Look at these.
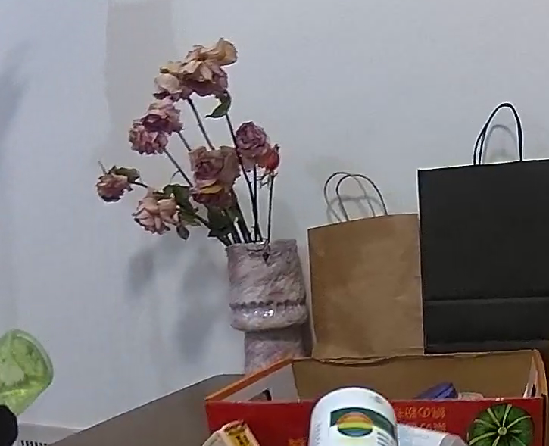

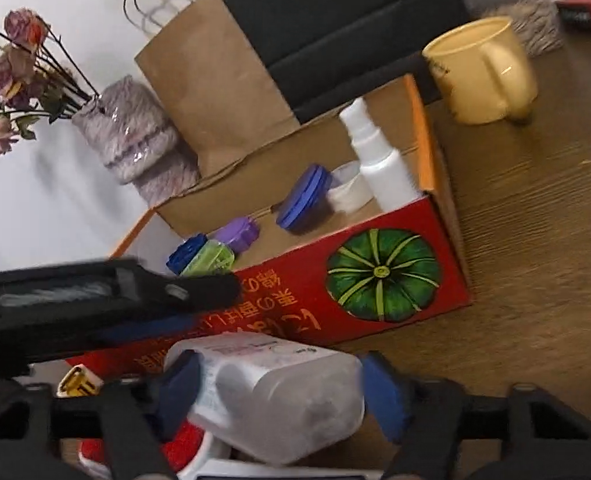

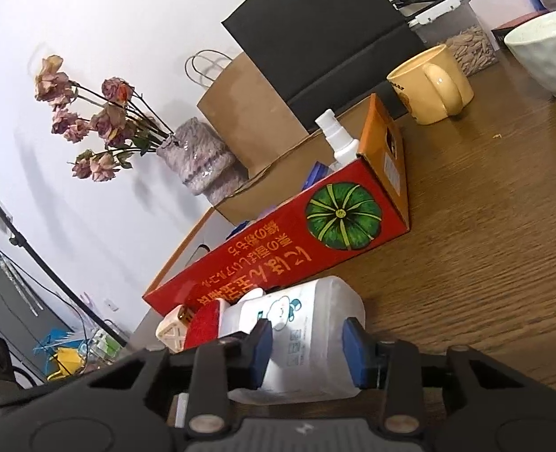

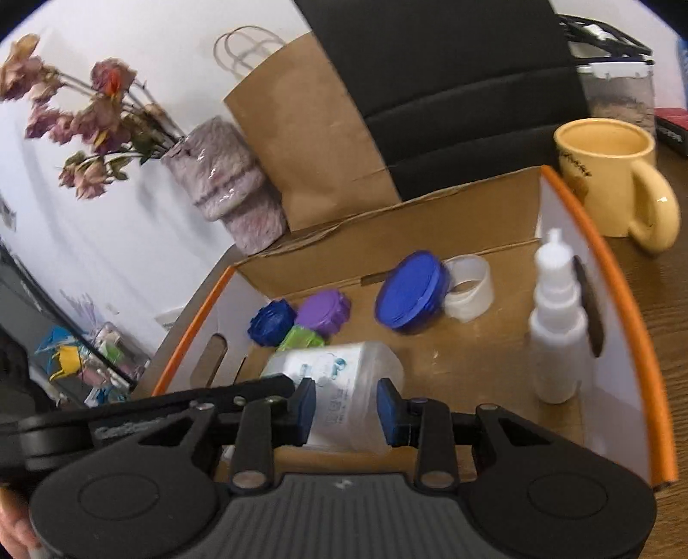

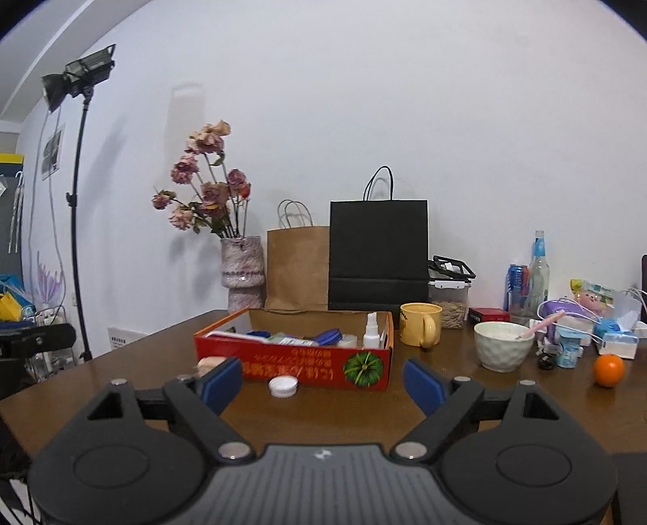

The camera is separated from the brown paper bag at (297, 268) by 848 mm.
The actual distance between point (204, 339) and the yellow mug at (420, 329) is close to 420 mm.
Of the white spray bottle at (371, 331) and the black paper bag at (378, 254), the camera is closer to the white spray bottle.
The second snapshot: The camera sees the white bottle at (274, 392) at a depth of 142 mm.
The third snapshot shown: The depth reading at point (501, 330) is 122 mm.
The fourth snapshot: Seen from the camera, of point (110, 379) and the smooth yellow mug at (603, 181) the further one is point (110, 379).
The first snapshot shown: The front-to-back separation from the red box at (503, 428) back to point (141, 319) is 774 mm.
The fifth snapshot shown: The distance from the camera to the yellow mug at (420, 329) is 599 mm.
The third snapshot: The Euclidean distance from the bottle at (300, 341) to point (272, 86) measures 513 mm.
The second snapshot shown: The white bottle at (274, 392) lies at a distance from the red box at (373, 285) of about 92 mm.
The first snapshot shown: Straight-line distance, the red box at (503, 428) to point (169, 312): 848 mm.
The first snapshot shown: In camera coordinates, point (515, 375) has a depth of 624 mm.
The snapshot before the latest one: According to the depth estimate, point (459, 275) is 226 mm from the camera.
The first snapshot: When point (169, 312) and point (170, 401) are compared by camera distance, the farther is point (169, 312).
